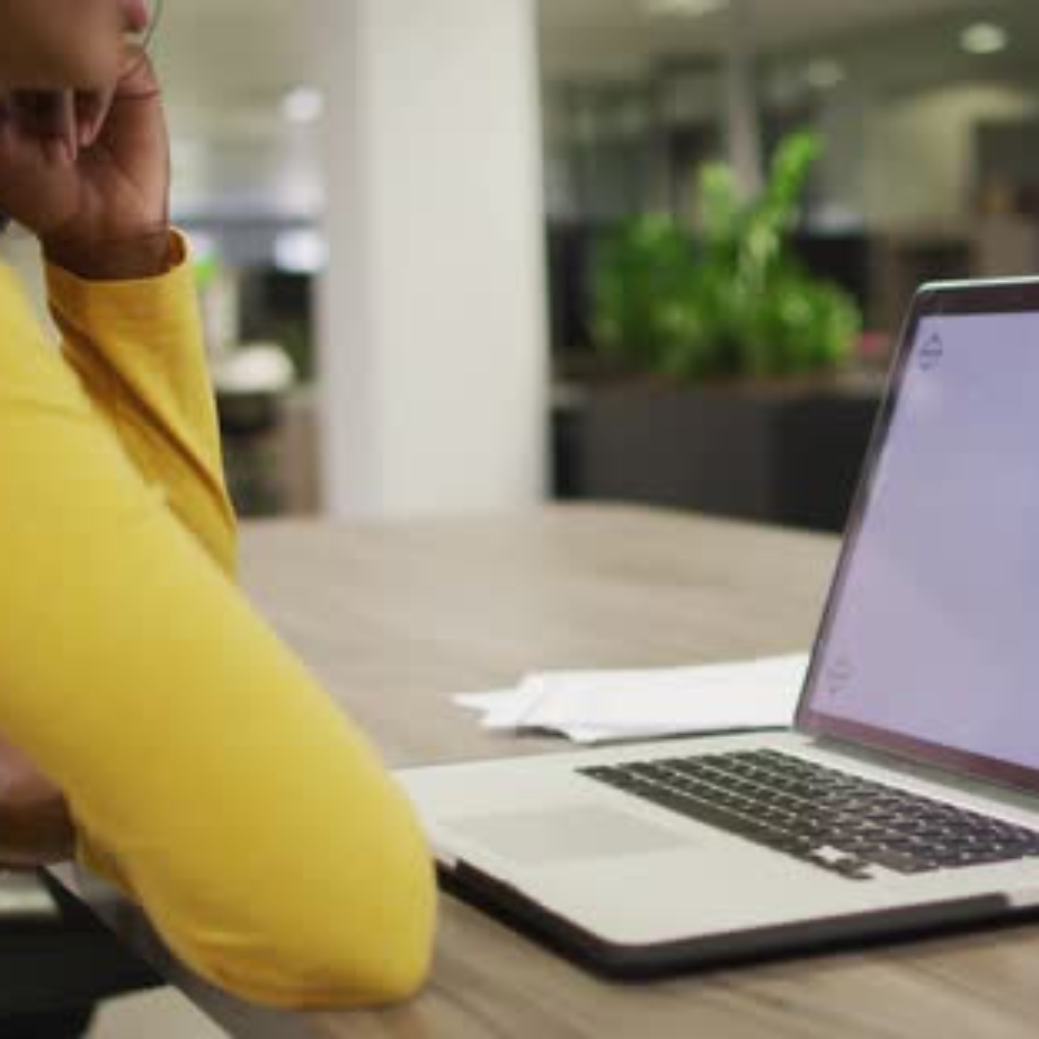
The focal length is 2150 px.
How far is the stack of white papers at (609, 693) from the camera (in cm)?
113.4
